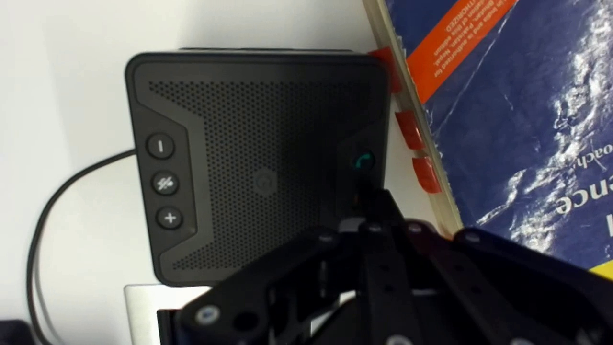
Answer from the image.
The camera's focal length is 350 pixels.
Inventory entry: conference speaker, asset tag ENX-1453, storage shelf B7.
From this vantage point, how far off is point (149, 192) in inches? Just the number.
6.6
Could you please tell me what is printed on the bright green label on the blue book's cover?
The label is orange, not green; its text is only partly legible.
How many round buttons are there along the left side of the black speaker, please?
There are three round buttons along the left side of the speaker.
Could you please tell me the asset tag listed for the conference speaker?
ENX-1453
Work out how far the green phone button at (364, 161) is from the camera's viewpoint. I need it in inches. Just the number.
6.7
Checking: how far is point (53, 33) from my camera right now in inches? Just the number.
8.1
How big is the depth gap between point (87, 224) and point (171, 60) in inches? Just the number.
3.7
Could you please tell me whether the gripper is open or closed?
It appears to be closed.
